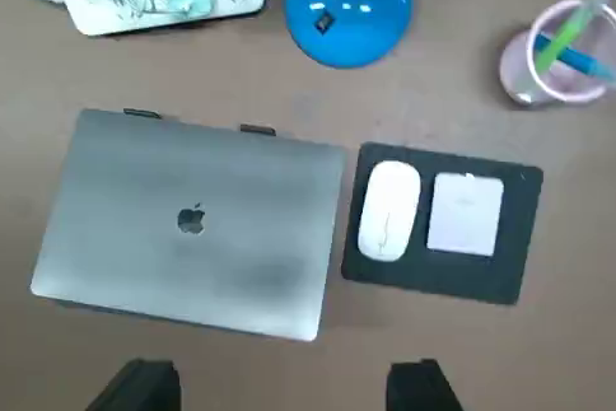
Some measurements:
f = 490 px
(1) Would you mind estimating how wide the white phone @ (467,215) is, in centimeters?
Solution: about 7.6cm
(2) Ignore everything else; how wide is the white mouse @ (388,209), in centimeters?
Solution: about 5.7cm
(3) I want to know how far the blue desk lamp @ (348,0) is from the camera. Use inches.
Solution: about 20.9in
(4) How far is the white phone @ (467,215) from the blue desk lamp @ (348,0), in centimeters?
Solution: about 27.1cm
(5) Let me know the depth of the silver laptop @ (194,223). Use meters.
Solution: about 0.527m
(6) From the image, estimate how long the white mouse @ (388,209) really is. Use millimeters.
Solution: about 114mm
